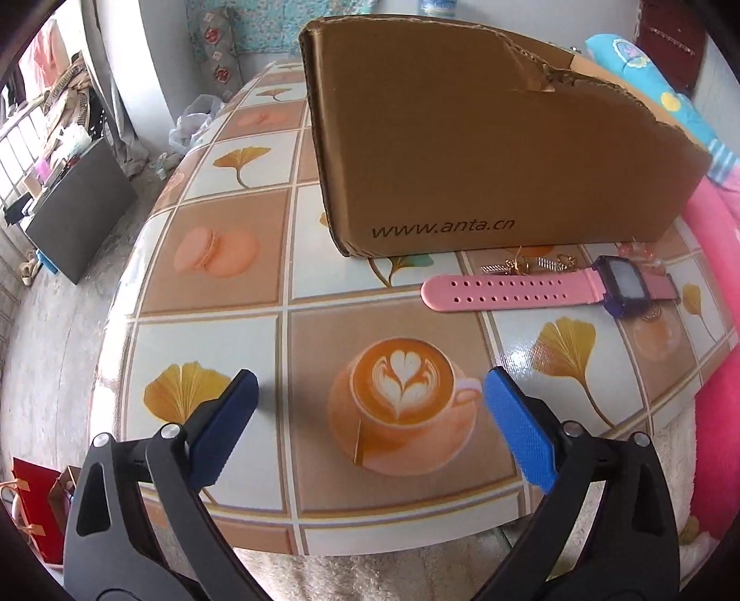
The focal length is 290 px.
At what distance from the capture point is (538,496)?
8.4cm

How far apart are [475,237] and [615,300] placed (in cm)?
9.5

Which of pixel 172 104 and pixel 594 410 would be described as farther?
pixel 172 104

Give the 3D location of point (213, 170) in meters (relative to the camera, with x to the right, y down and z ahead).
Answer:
(-0.137, -0.107, 0.202)

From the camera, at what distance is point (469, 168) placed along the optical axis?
0.101m

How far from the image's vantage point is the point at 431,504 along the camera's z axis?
0.088 metres

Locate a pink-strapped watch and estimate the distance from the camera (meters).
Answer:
[551, 289], 0.136 meters

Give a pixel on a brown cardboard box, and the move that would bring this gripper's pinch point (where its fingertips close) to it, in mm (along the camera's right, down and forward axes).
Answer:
[463, 153], offset (35, -89, -35)

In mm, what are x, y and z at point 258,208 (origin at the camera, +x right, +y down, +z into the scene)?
(-76, -57, 172)

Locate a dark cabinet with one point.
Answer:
[79,204]

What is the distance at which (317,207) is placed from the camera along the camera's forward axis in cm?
17.2

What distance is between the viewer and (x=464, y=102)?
0.249 feet

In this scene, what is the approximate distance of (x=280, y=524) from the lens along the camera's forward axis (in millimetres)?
81

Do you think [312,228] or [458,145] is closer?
[458,145]

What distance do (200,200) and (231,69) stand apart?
5.884ft

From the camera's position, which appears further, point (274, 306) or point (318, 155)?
point (274, 306)

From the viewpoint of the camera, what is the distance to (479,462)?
0.096 metres

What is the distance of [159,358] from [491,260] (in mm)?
189

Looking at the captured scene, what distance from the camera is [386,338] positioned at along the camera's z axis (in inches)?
4.98

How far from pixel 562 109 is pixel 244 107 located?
36.3 centimetres
